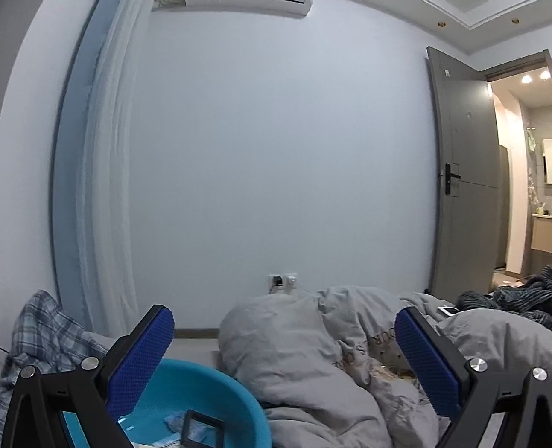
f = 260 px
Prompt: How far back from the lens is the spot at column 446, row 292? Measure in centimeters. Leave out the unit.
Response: 169.0

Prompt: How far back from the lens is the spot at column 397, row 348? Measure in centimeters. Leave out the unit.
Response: 44.4

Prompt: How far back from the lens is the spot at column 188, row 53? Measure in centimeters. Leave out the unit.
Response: 127.1

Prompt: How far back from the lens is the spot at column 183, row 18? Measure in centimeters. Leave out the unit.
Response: 122.5

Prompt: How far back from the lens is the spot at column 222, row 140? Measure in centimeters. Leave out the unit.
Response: 137.4

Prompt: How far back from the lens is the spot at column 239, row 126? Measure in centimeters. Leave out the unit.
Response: 138.5

